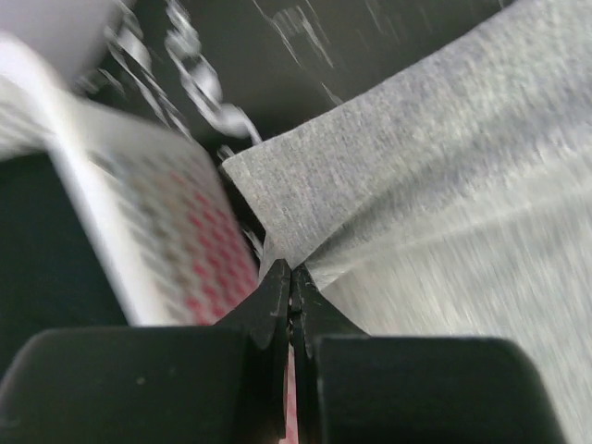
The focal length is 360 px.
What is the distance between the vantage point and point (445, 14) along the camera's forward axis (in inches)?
5.58

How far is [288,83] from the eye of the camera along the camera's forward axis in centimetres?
18.1

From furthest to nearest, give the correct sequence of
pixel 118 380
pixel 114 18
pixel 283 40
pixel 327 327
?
pixel 114 18 → pixel 283 40 → pixel 327 327 → pixel 118 380

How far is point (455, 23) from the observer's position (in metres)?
0.141

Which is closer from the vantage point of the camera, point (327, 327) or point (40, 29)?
point (327, 327)

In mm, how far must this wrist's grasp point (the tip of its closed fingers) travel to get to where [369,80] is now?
92

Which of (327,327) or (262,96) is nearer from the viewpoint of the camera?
(327,327)

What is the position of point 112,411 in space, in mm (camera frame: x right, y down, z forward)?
(-15, 15, 29)

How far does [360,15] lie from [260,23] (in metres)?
0.052

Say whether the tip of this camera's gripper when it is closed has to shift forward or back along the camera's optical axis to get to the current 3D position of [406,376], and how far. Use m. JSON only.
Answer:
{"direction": "back", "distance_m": 0.117}

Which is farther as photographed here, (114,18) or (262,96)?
(114,18)

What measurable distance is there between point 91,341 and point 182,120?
0.207 meters

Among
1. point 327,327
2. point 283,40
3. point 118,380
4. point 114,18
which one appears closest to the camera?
point 118,380

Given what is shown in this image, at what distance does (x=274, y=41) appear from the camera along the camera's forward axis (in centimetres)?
17.9

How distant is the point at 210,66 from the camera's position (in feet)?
0.657

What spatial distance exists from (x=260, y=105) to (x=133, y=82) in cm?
9.8

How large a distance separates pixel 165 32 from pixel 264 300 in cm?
18.5

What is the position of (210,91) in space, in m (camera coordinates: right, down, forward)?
(-0.050, -0.077, 0.205)

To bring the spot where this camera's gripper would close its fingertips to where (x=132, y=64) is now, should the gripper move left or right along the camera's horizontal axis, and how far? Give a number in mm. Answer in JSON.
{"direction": "left", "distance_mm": 103}

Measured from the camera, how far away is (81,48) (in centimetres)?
23.5

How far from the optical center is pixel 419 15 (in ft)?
0.479

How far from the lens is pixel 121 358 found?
0.032 metres

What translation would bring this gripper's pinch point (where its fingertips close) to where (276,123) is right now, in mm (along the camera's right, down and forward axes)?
(-9, -73, 41)

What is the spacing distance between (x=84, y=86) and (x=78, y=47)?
0.094 feet

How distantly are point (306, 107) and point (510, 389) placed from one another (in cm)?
16.7

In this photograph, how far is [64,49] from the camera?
0.229 meters

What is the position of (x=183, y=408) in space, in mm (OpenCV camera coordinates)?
(-10, 17, 32)
